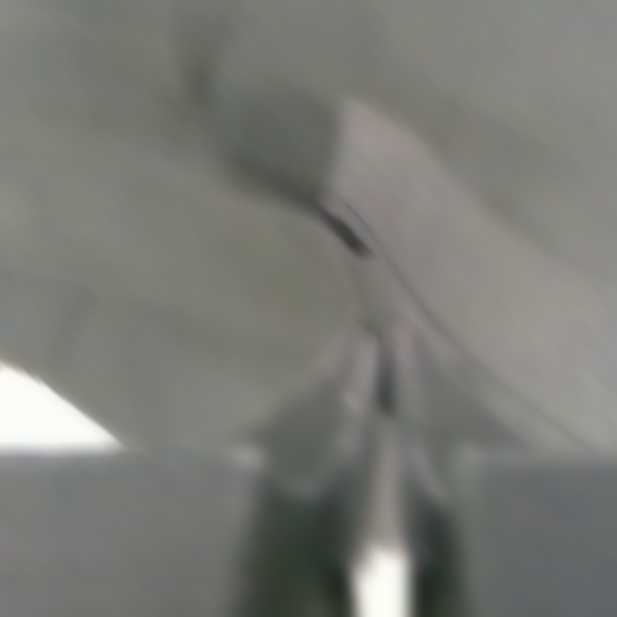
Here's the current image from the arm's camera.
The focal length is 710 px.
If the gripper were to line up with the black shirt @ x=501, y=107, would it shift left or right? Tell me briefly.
Going by the photo, right.

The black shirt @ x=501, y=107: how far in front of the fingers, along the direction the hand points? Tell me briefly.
Approximately 14.5 cm.

